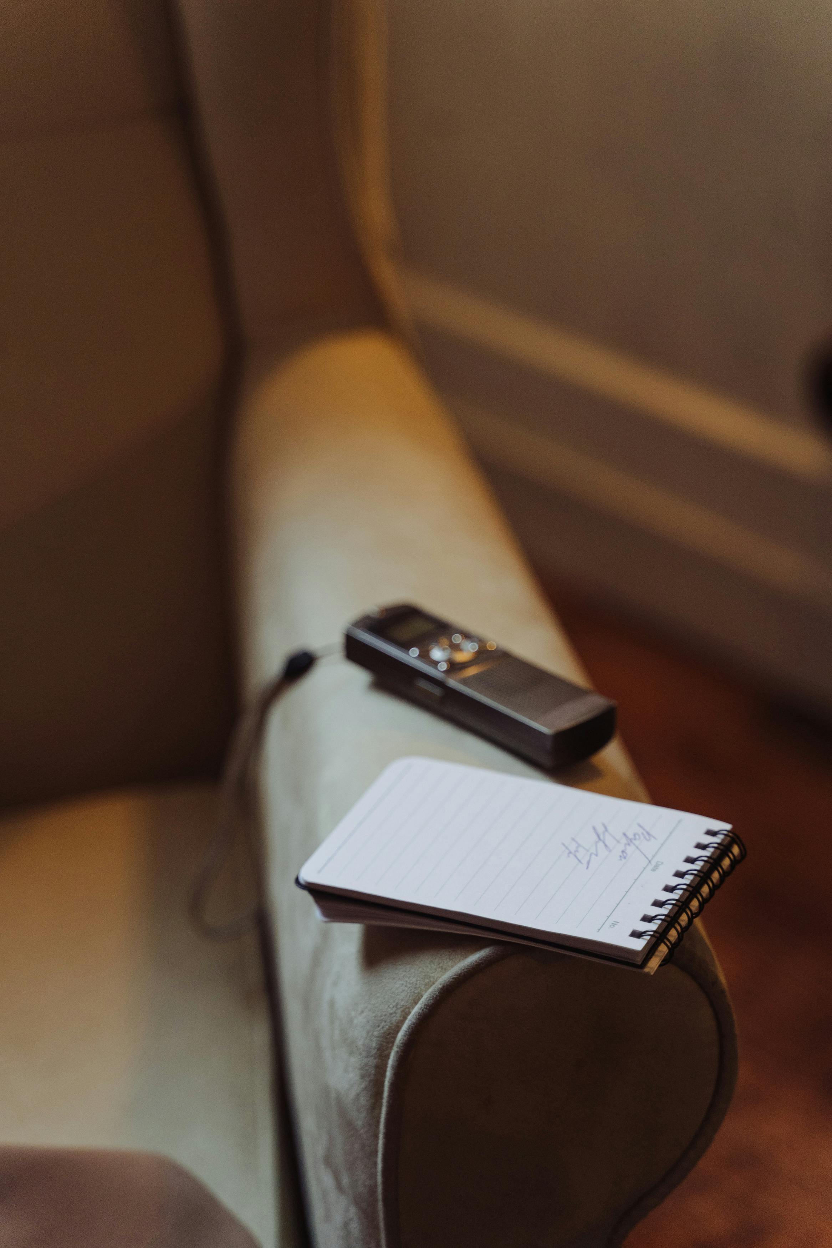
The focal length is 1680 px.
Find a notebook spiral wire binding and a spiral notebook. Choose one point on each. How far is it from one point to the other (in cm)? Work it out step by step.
Notebook spiral wire binding: at (693, 889), depth: about 48.1 cm
Spiral notebook: at (520, 863), depth: about 50.0 cm
Gap across the image: about 4.8 cm
Depth gap = 50.0 - 48.1 = 1.9 cm
Straight-line distance = sqrt(gap across the image^2 + depth gap^2) = sqrt(4.8^2 + 1.9^2) = 5.2 cm
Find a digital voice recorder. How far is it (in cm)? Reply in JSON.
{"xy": [480, 685], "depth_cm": 56.4}
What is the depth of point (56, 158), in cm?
70.4
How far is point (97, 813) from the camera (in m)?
0.74
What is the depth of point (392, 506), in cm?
67.6
